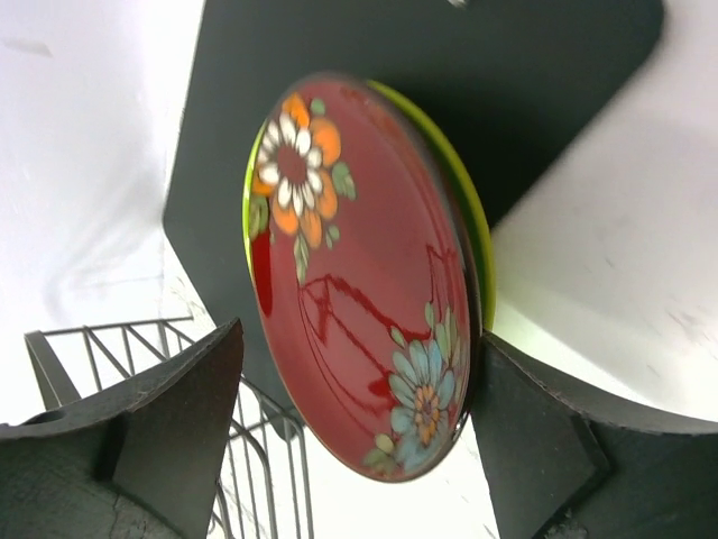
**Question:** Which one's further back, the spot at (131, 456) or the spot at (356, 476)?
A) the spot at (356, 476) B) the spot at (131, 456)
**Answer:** A) the spot at (356, 476)

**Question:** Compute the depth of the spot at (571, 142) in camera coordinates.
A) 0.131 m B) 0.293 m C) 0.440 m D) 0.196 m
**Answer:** A) 0.131 m

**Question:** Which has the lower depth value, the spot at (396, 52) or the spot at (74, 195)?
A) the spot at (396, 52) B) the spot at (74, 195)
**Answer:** A) the spot at (396, 52)

